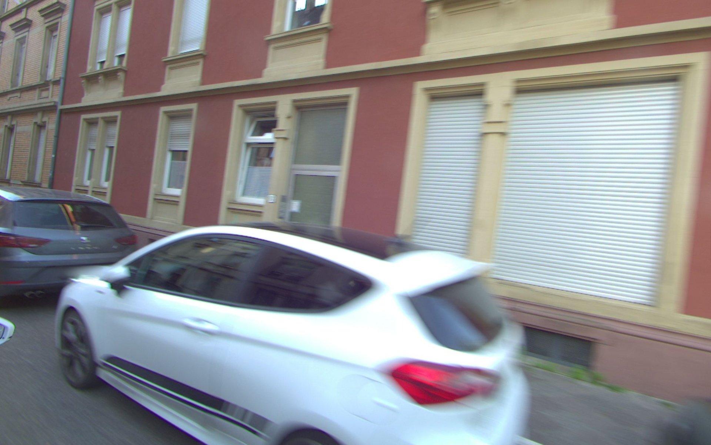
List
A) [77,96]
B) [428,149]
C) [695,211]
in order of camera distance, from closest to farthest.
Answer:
[695,211]
[428,149]
[77,96]

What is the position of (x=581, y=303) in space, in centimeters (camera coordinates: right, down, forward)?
(272, 82, 443)

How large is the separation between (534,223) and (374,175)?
98.2 inches

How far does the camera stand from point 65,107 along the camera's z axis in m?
11.9

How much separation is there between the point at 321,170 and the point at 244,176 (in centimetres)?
223

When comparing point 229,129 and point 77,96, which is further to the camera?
point 77,96

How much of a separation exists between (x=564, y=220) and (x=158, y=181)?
904 centimetres

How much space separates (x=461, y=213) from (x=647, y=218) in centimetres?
220

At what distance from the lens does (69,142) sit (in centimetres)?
1188

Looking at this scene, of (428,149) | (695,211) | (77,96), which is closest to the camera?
(695,211)

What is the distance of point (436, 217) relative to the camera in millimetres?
5630

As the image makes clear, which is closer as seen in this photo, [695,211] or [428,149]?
[695,211]

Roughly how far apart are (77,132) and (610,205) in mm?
14275

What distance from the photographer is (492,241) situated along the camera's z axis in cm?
507

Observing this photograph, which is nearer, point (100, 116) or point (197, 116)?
point (197, 116)

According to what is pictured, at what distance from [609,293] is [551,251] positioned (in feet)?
2.58

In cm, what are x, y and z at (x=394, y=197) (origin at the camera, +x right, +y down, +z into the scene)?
(60, -54, 583)

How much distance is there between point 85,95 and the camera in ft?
37.6

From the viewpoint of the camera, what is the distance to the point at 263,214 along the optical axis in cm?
725

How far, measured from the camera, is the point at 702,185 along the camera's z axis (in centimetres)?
394

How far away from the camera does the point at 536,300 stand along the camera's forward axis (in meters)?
4.67

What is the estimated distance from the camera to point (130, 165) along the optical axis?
389 inches

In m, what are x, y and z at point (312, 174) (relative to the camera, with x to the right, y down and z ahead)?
(-0.84, -1.06, 6.91)
